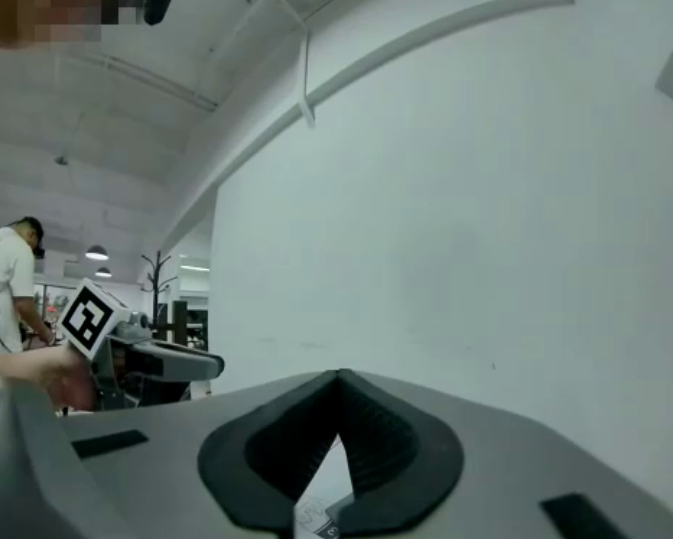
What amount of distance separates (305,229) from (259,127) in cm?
83.3

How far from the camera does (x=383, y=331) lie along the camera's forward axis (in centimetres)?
60.1

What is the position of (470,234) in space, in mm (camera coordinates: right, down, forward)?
(329, -84, 484)

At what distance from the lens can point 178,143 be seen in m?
2.617

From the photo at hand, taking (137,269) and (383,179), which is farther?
(137,269)

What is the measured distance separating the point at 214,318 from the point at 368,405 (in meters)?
1.491

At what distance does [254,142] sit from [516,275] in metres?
1.410

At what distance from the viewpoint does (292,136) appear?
1001 millimetres

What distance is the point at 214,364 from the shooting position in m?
0.217

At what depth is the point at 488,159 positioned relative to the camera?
18.14 inches

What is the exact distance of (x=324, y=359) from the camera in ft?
2.355

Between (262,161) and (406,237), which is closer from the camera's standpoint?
(406,237)

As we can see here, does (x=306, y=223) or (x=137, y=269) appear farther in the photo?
(x=137, y=269)

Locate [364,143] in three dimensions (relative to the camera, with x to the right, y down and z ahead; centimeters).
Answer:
(10.1, -45.1, 71.2)

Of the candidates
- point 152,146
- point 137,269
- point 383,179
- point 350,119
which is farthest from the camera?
point 137,269

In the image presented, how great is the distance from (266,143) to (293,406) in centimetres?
140.9

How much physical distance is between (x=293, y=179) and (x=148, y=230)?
4927 mm

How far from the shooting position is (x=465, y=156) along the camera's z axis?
1.637 ft

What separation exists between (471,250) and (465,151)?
0.921 feet

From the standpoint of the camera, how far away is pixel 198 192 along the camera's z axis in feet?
5.737

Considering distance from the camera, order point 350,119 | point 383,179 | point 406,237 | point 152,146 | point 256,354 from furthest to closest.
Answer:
1. point 152,146
2. point 256,354
3. point 350,119
4. point 383,179
5. point 406,237

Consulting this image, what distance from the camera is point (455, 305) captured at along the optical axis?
0.490 m

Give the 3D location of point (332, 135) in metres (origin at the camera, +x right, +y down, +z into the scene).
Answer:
(-0.016, -0.558, 0.817)
